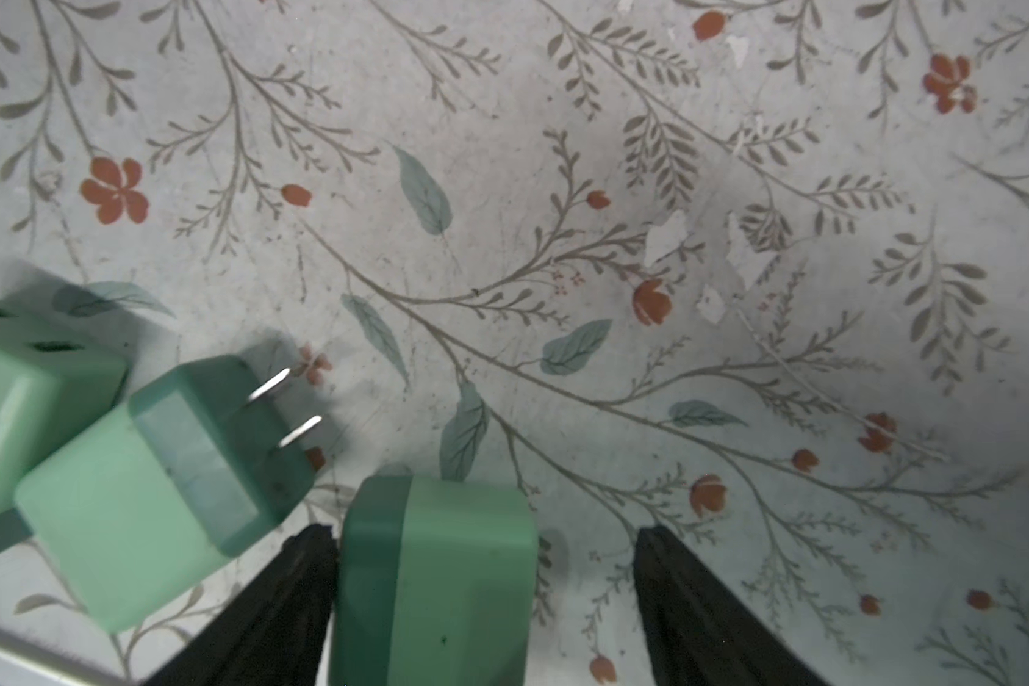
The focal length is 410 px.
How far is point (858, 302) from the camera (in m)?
0.13
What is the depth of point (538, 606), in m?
0.12
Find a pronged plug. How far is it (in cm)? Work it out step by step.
Position in the image: (144, 492)
Edge pixels: (113, 410), (222, 566)
Apparent span = sqrt((222 - 113)**2 + (566 - 410)**2) = 190 px
Physical span ~ 3.9 cm
Depth = focal length * physical span / apparent span = 410 * 3.9 / 190 = 8.4 cm
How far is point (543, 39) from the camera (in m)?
0.12
